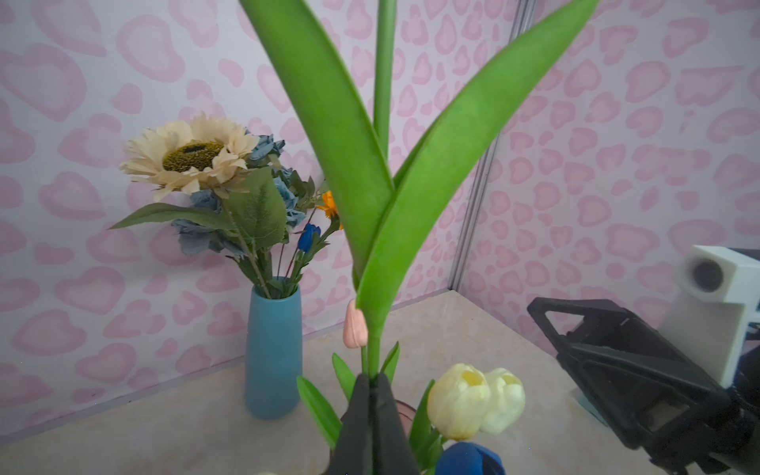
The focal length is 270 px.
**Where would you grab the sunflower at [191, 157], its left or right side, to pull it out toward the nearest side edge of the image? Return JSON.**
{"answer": "left"}

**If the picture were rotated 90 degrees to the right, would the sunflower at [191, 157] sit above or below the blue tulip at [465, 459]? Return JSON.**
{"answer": "above"}

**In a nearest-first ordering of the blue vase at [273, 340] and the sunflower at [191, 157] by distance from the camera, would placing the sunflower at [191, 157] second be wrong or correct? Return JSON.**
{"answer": "wrong"}

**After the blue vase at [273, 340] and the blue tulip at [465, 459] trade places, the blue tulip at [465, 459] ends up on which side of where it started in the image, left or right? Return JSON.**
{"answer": "left"}

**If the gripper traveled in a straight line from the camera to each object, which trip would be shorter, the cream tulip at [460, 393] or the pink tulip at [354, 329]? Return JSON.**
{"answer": "the cream tulip"}

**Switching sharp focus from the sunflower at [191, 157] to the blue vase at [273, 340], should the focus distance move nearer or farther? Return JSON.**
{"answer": "farther"}

